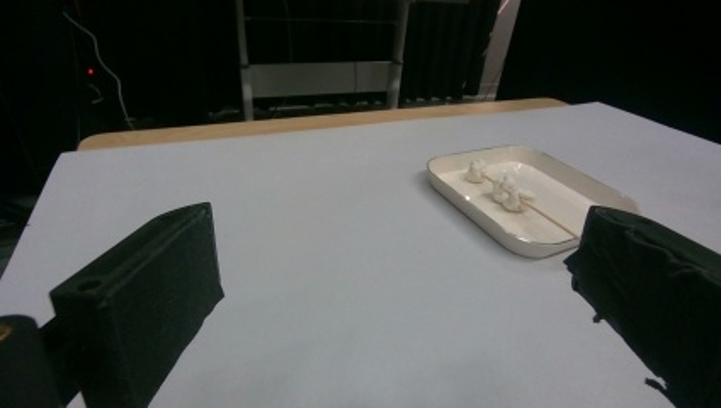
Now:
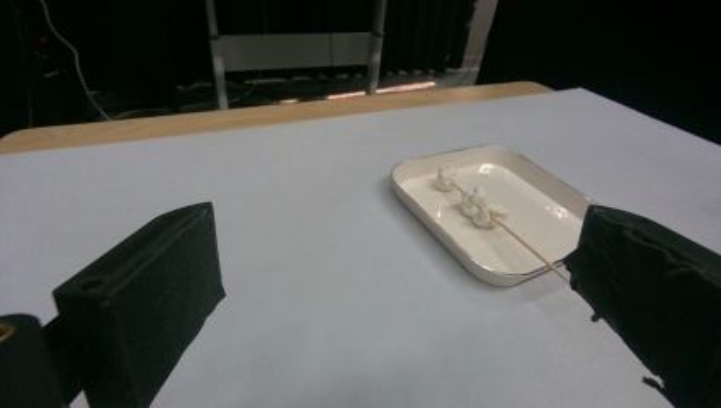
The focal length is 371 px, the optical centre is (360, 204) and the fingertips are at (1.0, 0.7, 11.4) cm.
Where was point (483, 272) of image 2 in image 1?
[517, 244]
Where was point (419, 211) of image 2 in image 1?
[455, 197]
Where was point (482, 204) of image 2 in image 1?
[511, 190]
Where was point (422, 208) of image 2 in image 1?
[459, 193]
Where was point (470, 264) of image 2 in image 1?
[504, 238]
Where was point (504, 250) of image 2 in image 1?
[534, 229]
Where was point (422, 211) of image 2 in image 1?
[459, 196]
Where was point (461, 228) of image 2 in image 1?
[494, 211]
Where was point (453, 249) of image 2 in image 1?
[488, 226]
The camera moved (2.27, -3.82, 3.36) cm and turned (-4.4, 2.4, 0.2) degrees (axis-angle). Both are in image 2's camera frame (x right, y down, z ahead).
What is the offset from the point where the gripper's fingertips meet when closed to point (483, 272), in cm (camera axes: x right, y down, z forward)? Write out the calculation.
Same point in image 1: (517, 244)
Lens distortion: small
With the camera's turn undone = (517, 244) rotated by (4.4, -2.4, -0.2) degrees = (498, 214)
Disparity in y = 214 − 272 = -58 px
Pixels from centre = 214 − 204 = 10 px
Depth = (focal length × move down − pixels from centre × move ahead) ÷ disparity = (371 × (-3.82) − 10 × 3.36) ÷ (-58) = (-1417.22 − 33.6) ÷ (-58) = -1450.82 ÷ (-58) = 25.0 cm
Right of the camera = (x − centre x) × depth ÷ focal length = (483 − 360) × 25.0 ÷ 371 = 8.3 cm
Down from the camera = (y − centre y) × depth ÷ focal length = (272 − 204) × 25.0 ÷ 371 = 4.6 cm
From the fingertips = (right, down, depth) − fingertips = (8.3, 4.6, 25.0) − (1.0, 0.7, 11.4) = (7.3, 3.9, 13.6) cm
Between the fingers? no
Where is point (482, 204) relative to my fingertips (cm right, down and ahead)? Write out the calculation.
Same point in image 1: (511, 190)
Lens distortion: small
With the camera's turn undone = (511, 190) rotated by (4.4, -2.4, -0.2) degrees = (494, 161)
Disparity in y = 161 − 204 = -43 px
Pixels from centre = 161 − 204 = -43 px
Depth = (focal length × move down − pixels from centre × move ahead) ÷ disparity = (371 × (-3.82) − (-43) × 3.36) ÷ (-43) = (-1417.22 − (-144.48)) ÷ (-43) = -1272.74 ÷ (-43) = 29.6 cm
Right of the camera = (x − centre x) × depth ÷ focal length = (482 − 360) × 29.6 ÷ 371 = 9.7 cm
Down from the camera = (y − centre y) × depth ÷ focal length = (204 − 204) × 29.6 ÷ 371 = 0.0 cm
From the fingertips = (right, down, depth) − fingertips = (9.7, 0.0, 29.6) − (1.0, 0.7, 11.4) = (8.7, -0.7, 18.2) cm
Between the fingers? no
